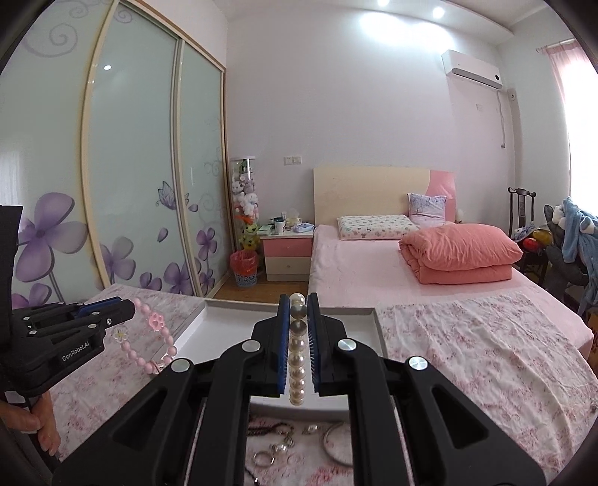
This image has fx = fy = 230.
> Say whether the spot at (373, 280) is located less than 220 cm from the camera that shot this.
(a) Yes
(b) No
a
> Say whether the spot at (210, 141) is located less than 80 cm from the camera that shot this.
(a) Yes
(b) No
b
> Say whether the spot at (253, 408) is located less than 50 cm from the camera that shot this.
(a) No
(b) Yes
b
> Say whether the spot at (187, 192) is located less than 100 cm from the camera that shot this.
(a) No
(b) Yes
a
